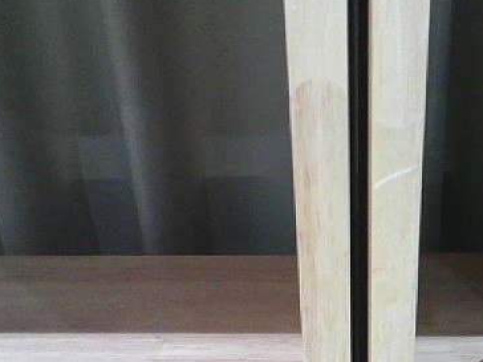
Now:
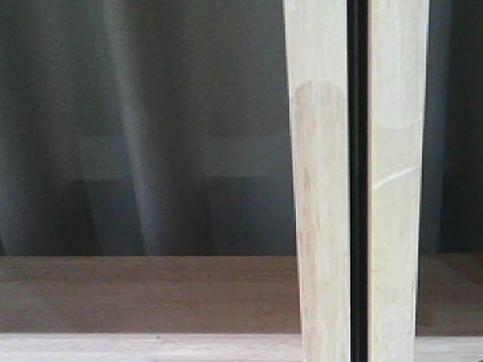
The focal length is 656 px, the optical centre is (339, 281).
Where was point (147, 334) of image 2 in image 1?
[147, 334]
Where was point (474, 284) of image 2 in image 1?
[474, 283]
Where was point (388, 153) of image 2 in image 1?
[388, 152]
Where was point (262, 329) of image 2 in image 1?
[261, 329]
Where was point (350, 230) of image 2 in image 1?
[351, 229]
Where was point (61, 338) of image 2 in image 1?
[60, 338]
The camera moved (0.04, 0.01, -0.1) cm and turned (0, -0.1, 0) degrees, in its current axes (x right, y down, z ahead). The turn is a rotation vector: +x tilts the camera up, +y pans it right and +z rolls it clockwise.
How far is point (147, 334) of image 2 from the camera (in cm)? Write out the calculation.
Same point in image 1: (147, 334)
Lens distortion: small
With the camera's turn undone = (147, 334) rotated by (0, 0.1, 0) degrees = (148, 334)
Parallax in x = 148 - 147 = 1 px, too small to triangulate
Estimated depth ~ 44.9 cm
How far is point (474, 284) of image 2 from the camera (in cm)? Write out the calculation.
Same point in image 1: (474, 283)
Lens distortion: small
With the camera's turn undone = (474, 283) rotated by (0, 0.1, 0) degrees = (475, 283)
Parallax in x = 475 - 474 = 1 px, too small to triangulate
Estimated depth ~ 51.0 cm
